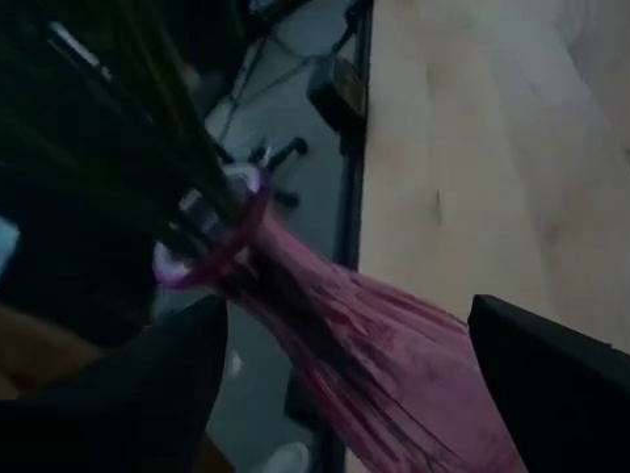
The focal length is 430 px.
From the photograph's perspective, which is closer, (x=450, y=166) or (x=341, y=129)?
(x=450, y=166)

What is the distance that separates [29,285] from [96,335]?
33.6 centimetres

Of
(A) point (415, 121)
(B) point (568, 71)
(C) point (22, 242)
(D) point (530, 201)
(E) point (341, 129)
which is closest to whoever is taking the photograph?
(D) point (530, 201)

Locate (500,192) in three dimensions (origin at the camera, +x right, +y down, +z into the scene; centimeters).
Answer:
(10.3, -2.4, 23.7)

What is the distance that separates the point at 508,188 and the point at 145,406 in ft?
0.731

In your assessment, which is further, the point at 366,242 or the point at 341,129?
the point at 341,129

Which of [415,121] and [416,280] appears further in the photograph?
[415,121]

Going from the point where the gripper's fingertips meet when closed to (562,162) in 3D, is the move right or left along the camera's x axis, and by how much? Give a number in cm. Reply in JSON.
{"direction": "right", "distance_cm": 12.0}

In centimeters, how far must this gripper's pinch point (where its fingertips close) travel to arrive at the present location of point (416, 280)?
13.7

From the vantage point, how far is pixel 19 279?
164.4cm

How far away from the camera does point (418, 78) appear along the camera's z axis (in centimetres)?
35.7

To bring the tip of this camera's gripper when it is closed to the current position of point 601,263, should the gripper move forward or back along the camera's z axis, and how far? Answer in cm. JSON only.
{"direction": "forward", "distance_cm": 7.3}

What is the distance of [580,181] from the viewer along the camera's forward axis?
0.211 m

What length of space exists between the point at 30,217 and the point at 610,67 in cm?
200.2

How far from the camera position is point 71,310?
1767 millimetres

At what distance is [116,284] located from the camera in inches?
76.62

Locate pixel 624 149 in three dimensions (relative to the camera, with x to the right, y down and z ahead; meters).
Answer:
(0.151, -0.042, 0.206)

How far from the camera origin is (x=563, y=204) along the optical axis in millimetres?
209

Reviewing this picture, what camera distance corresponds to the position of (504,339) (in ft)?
0.294

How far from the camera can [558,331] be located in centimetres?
8.2

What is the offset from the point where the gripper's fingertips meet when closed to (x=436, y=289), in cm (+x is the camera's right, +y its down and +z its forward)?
(5.4, 0.9, 11.7)

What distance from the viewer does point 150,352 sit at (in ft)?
0.231

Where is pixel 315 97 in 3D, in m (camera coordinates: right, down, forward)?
(0.000, -0.111, 0.344)

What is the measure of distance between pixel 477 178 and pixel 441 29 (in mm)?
197

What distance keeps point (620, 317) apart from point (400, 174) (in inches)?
6.48

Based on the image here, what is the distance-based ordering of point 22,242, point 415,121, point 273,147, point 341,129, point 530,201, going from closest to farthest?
point 530,201 → point 415,121 → point 341,129 → point 22,242 → point 273,147

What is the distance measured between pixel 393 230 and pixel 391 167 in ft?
0.196
